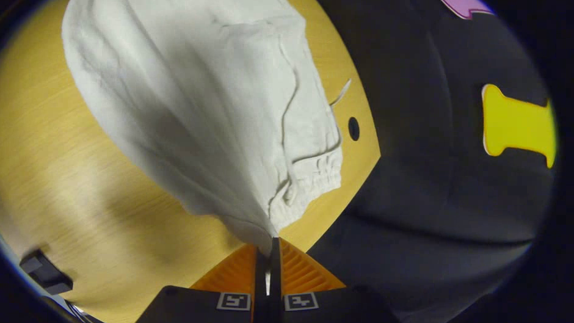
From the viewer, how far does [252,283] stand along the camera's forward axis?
0.08m

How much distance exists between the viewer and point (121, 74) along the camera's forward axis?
0.314 ft

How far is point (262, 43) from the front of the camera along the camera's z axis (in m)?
0.21

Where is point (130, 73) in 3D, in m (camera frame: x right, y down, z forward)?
(-0.119, -0.078, 0.101)

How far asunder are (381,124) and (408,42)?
0.913 ft

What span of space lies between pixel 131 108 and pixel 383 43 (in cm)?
51.5

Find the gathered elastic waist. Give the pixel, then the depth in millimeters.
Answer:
(309, 176), 265 millimeters

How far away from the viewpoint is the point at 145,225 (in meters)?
0.13

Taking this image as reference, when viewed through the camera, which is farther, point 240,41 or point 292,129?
point 292,129

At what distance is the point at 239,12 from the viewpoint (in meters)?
0.18

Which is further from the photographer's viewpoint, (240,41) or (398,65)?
(398,65)

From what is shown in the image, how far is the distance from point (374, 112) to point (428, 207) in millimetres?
360

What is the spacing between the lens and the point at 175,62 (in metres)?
0.13

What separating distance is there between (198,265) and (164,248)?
44mm

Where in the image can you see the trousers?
[190, 84]

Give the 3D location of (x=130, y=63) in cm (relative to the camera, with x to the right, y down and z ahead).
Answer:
(-12.1, -8.8, 9.8)

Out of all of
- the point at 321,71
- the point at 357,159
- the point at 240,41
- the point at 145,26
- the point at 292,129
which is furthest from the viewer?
the point at 357,159

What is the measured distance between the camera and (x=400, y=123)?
45.9 cm

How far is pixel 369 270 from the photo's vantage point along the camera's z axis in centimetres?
41.9
